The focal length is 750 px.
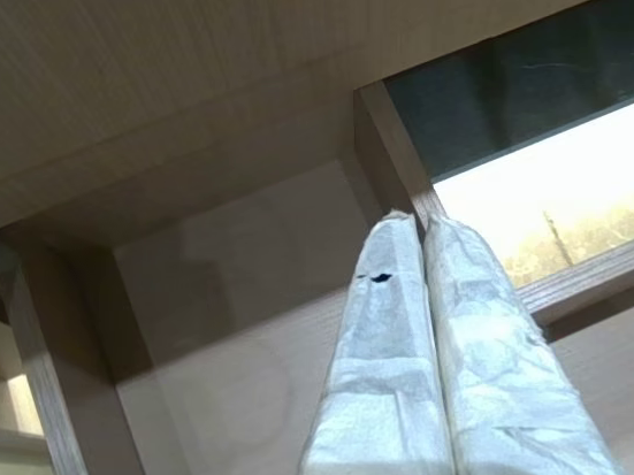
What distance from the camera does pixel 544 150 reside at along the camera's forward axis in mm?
677

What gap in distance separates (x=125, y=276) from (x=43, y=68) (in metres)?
0.338

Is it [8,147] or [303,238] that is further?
[303,238]

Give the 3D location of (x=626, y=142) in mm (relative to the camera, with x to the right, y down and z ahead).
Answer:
(284, -87, 674)

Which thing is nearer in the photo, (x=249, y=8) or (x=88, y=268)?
(x=249, y=8)

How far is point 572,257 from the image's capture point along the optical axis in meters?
0.629

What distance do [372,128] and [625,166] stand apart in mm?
279

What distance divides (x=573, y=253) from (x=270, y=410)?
0.288 m

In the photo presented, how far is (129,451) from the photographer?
558 millimetres

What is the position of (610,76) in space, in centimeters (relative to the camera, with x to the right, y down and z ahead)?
(27.8, -15.1, 69.8)

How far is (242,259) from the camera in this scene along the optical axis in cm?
62.2

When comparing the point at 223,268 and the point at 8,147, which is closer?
the point at 8,147

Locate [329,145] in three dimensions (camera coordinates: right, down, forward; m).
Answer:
(0.011, -0.072, 0.599)

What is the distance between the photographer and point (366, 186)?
2.058ft

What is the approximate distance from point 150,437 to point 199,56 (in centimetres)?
34.6

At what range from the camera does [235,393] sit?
0.591m

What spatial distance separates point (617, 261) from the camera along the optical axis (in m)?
0.491

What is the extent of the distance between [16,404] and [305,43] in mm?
469

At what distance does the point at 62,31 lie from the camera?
0.286 m

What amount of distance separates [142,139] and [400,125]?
19.4 centimetres

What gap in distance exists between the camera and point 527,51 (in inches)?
28.12
